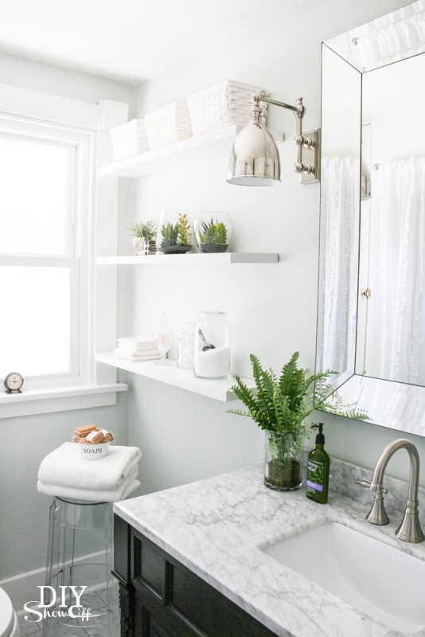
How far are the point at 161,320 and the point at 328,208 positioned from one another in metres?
0.98

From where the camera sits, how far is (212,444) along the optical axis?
226cm

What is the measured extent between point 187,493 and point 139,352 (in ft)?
2.87

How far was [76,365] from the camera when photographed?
2746 millimetres

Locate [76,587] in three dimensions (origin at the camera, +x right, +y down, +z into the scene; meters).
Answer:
(-0.65, 1.28, 2.63)

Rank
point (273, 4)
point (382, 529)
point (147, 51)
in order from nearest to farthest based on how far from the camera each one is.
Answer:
point (382, 529) < point (273, 4) < point (147, 51)

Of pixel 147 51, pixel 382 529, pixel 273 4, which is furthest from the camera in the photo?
pixel 147 51

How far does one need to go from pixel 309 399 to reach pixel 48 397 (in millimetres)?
1300

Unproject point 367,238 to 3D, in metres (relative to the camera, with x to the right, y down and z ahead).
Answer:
(0.45, -0.23, 1.60)

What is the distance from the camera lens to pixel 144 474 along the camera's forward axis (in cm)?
270

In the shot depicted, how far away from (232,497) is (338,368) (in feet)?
1.65

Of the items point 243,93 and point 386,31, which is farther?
point 243,93

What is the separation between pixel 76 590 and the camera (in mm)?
2631

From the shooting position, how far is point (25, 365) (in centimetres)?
261

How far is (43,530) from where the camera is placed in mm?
2592

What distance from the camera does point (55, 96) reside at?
2498 millimetres

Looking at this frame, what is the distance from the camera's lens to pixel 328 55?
170 cm

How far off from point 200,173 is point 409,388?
1.26 m

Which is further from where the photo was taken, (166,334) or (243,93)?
(166,334)

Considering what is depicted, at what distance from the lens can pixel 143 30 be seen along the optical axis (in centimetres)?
210

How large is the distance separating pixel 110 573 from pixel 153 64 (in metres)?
2.30

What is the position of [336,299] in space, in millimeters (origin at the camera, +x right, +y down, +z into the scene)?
(382, -58, 1700)

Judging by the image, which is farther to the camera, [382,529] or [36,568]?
[36,568]
